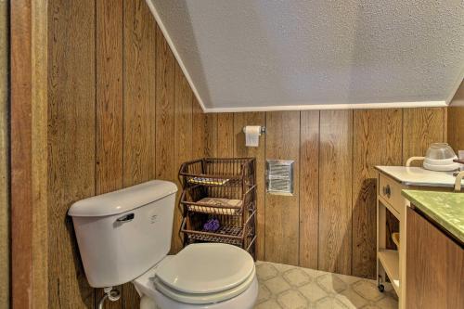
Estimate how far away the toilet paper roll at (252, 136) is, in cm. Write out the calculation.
Opposite edges: (252, 125), (252, 147)
Physical size ≈ 16.2 cm
Apparent size = 147 - 125 = 22 px
Focal length ≈ 230 px
Depth = focal length · physical size / apparent size = 230 · 16.2 / 22 = 169.4 cm
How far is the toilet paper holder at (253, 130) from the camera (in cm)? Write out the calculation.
Opposite edges: (242, 130), (265, 130)
Physical size ≈ 17.4 cm
Apparent size = 265 - 242 = 23 px
Depth = focal length · physical size / apparent size = 230 · 17.4 / 23 = 174.0 cm
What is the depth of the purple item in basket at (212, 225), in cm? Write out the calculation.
Opposite edges: (203, 225), (220, 225)
Physical size ≈ 12.6 cm
Apparent size = 220 - 203 = 17 px
Depth = focal length · physical size / apparent size = 230 · 12.6 / 17 = 170.5 cm
